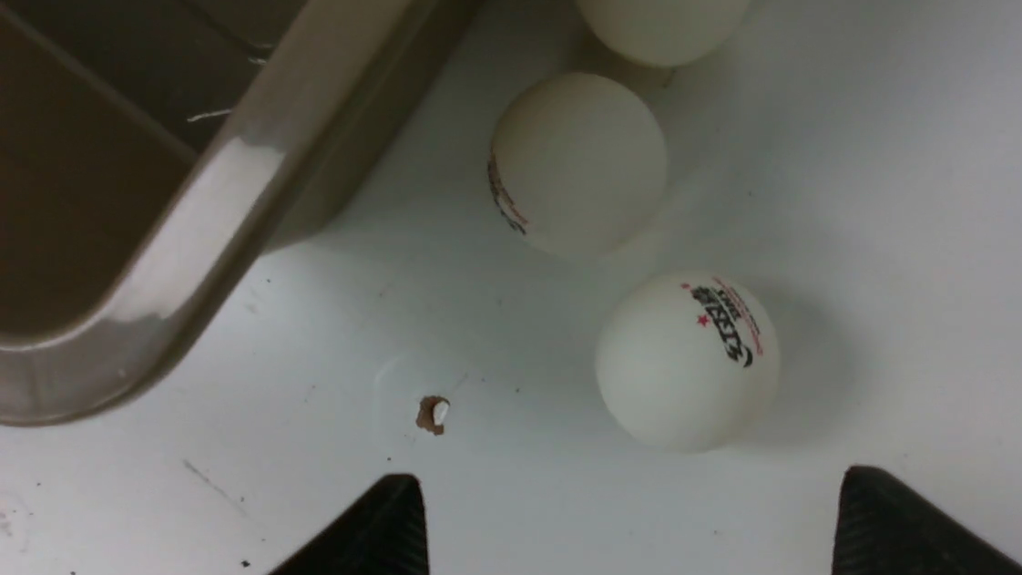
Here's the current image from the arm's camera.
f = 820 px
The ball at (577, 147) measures 0.038 m across.
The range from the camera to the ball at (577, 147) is 0.167 m.
